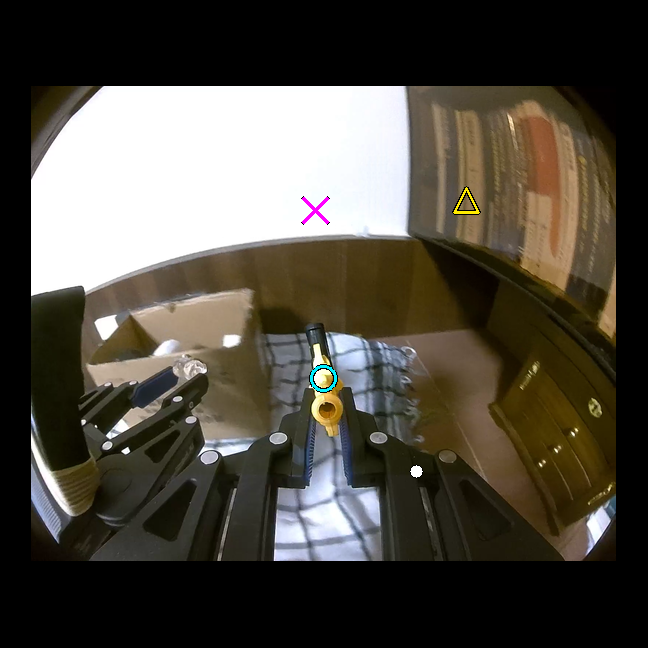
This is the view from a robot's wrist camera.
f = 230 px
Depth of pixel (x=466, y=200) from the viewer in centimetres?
I'd say 27 centimeters.
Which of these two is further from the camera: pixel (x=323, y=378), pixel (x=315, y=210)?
I think pixel (x=315, y=210).
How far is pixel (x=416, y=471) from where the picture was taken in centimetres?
About 6 centimeters.
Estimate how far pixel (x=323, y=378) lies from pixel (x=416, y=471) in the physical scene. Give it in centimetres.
~7 centimeters
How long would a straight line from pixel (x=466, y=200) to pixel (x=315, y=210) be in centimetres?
About 26 centimeters.
